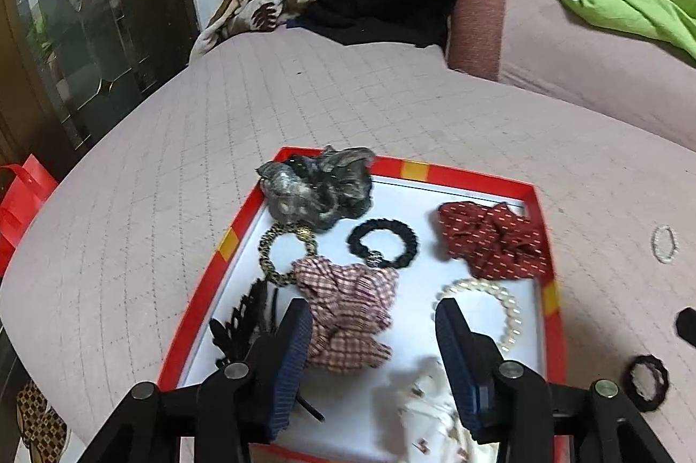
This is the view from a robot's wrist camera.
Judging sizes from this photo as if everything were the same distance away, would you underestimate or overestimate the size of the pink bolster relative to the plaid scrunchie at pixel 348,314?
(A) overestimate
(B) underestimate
B

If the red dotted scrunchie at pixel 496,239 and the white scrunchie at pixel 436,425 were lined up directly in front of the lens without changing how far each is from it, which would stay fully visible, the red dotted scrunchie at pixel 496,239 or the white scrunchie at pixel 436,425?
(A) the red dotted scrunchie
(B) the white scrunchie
B

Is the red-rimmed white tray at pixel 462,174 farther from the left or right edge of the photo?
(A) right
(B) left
B

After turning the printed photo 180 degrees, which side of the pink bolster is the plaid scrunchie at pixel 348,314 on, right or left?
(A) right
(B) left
A

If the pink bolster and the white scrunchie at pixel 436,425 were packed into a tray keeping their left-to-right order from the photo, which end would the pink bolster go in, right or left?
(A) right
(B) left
A

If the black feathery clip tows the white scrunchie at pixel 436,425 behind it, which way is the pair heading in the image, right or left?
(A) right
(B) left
B

